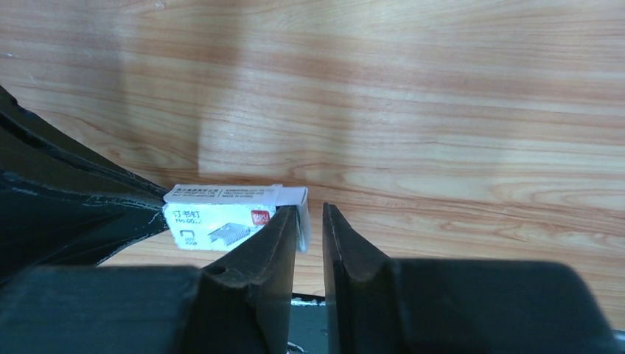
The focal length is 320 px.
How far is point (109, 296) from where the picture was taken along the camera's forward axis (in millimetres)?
32

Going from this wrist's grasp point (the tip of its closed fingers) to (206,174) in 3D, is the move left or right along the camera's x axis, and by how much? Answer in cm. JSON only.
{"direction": "left", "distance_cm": 4.7}

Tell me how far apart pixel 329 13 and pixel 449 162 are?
0.292ft

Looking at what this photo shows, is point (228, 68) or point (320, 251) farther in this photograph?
point (320, 251)

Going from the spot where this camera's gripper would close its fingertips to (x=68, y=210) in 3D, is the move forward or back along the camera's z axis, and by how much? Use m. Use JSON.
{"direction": "back", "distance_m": 0.039}

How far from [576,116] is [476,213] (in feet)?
0.202

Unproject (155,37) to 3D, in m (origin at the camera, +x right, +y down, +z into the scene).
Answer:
(-0.070, -0.063, 0.143)

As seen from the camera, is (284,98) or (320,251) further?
(320,251)

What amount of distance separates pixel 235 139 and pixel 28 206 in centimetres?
8.3

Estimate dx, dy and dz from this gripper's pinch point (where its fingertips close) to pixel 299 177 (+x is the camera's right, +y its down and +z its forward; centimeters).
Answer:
(0.1, -1.7, 1.2)

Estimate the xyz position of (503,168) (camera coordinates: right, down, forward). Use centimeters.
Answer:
(9.5, -0.3, 15.3)

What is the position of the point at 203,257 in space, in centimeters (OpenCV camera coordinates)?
(-6.1, 4.7, 18.1)

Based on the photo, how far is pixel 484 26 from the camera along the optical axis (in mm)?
133

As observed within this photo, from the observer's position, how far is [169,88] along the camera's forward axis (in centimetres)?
15.0

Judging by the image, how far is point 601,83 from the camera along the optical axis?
0.137m

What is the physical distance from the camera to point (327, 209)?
0.440 ft

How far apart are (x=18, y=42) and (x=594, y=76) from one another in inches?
10.33

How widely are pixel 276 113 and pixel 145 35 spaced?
0.227 feet

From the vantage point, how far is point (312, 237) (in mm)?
172

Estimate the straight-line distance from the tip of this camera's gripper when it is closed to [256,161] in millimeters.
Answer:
34

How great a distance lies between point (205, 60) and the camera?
145mm

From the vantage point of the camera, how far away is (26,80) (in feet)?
0.503

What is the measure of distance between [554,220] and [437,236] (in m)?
0.059

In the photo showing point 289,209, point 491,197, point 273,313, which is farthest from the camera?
point 491,197

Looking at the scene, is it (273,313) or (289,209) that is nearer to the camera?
(273,313)

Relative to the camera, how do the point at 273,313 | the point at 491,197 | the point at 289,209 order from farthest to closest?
the point at 491,197 → the point at 289,209 → the point at 273,313

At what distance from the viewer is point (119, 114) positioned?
0.513 feet
